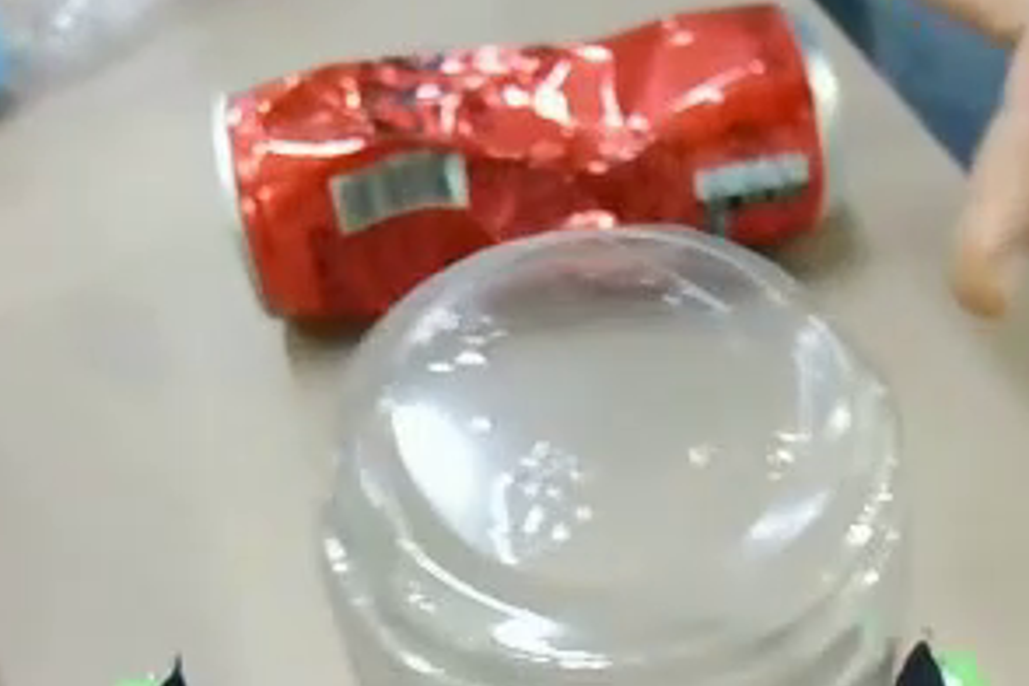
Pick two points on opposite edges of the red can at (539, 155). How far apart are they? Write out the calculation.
True size ≈ 12.2 cm
Edge pixels: (240, 214), (834, 98)
Apparent size = sqrt((834 - 240)^2 + (214 - 98)^2) = 605 px
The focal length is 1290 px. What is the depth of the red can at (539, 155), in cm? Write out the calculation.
Depth = focal length * true size / apparent size = 1290 * 12.2 / 605 = 26.0 cm
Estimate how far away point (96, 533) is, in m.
0.257
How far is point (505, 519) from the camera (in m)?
0.119
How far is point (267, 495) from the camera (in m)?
0.257
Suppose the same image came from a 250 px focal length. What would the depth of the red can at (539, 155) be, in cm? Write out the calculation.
Depth = focal length * true size / apparent size = 250 * 12.2 / 605 = 5.0 cm
